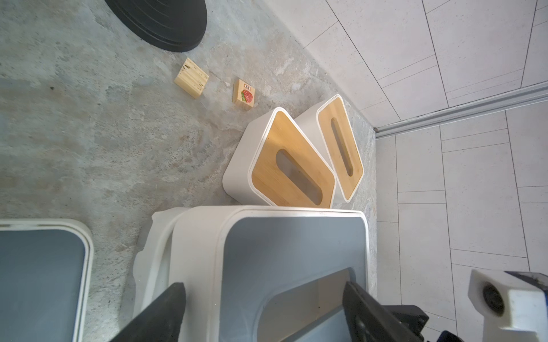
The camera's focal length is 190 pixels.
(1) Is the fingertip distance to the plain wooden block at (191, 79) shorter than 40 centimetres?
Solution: Yes
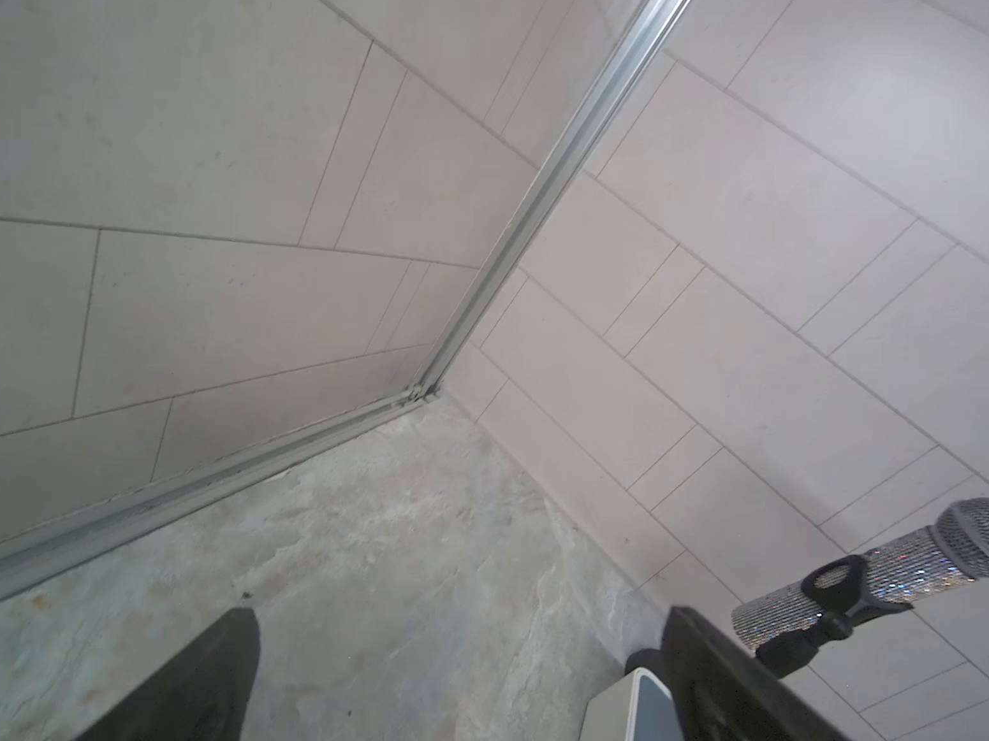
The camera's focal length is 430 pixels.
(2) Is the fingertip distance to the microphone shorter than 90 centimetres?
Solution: Yes
